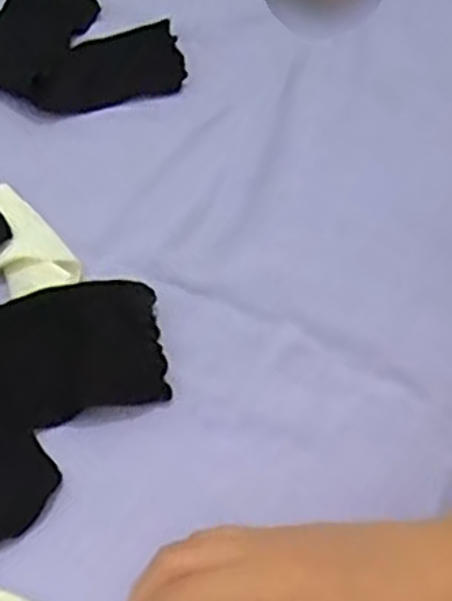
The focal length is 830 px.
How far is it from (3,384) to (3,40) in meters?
0.255

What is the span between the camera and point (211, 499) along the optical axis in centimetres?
36.8

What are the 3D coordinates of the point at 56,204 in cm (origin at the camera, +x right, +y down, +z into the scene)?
(-9.3, -5.3, 45.4)

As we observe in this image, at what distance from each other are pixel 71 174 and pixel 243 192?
9.7cm

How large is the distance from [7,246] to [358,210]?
18.7cm

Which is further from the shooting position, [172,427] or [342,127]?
[342,127]

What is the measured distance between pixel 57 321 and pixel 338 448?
0.146 m

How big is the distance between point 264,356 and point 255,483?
0.062 m

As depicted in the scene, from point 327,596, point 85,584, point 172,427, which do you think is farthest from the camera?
point 172,427

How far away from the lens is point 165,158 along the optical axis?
1.543 feet

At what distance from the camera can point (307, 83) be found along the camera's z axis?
488mm

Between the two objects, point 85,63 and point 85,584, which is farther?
point 85,63

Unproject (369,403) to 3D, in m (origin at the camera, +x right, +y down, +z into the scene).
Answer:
(0.066, 0.047, 0.394)

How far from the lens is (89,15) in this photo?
1.826 feet

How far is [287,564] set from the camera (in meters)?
0.300

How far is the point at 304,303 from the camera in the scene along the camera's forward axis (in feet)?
1.372

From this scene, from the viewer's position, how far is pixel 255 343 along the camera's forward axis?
1.339ft

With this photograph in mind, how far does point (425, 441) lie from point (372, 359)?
44 mm

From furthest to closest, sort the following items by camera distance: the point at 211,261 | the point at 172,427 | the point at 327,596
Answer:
the point at 211,261, the point at 172,427, the point at 327,596

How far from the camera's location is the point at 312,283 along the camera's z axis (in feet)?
1.389

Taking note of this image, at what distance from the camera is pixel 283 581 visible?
292 millimetres

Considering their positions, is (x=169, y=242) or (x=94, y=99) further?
(x=94, y=99)

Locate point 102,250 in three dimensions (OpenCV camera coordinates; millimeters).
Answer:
(-65, -26, 437)
